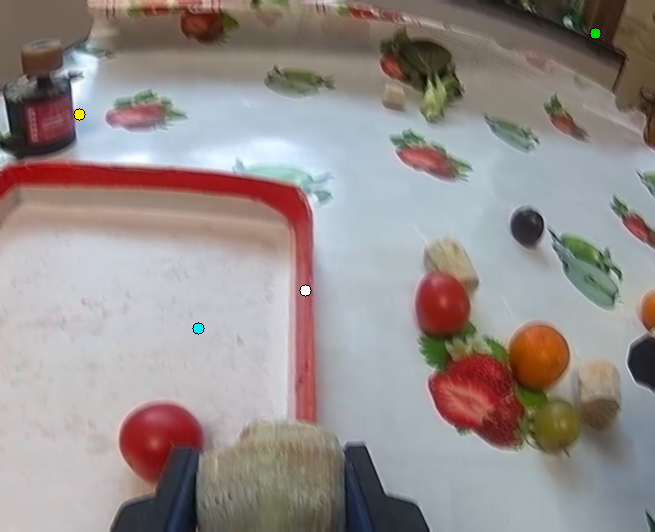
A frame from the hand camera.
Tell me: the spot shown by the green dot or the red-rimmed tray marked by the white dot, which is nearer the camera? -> The red-rimmed tray marked by the white dot.
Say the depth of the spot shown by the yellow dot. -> Approximately 16.1 inches.
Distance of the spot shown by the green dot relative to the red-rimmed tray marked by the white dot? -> Approximately 57.8 inches.
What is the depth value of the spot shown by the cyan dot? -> Approximately 9.3 inches.
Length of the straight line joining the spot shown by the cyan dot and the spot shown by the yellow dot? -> Approximately 11.8 inches.
